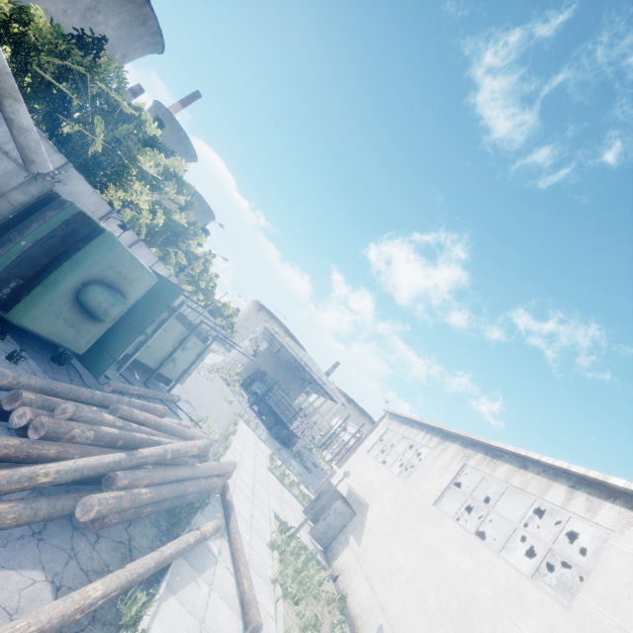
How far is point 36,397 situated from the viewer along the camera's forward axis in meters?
5.17

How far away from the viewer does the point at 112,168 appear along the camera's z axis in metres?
12.2

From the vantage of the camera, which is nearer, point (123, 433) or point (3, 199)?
point (123, 433)

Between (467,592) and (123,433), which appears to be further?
(467,592)

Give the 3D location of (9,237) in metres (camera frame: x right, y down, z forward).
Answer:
(-7.12, -1.82, 7.34)

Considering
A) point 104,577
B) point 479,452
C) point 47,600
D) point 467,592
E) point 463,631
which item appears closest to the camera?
point 47,600

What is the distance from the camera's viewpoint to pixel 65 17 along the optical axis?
230ft

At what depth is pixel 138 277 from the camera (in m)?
8.38

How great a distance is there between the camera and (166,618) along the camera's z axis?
16.4 ft

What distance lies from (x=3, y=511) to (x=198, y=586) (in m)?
4.03

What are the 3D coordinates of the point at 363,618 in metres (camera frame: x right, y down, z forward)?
(1.56, 10.05, 10.52)

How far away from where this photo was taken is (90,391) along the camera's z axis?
21.3ft

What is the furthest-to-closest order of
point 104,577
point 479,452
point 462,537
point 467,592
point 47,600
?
point 479,452 → point 462,537 → point 467,592 → point 104,577 → point 47,600

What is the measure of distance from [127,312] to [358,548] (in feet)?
42.9

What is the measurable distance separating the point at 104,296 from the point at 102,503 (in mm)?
4757

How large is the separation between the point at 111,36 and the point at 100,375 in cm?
10708

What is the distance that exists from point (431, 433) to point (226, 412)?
44.4 feet

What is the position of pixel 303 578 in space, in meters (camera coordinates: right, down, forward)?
(-0.42, 8.23, 9.96)

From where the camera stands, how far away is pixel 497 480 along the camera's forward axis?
36.1 ft

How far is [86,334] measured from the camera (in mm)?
7930

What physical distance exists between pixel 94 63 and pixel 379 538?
20937 millimetres

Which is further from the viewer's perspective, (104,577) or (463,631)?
(463,631)

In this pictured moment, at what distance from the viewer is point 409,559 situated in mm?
11023
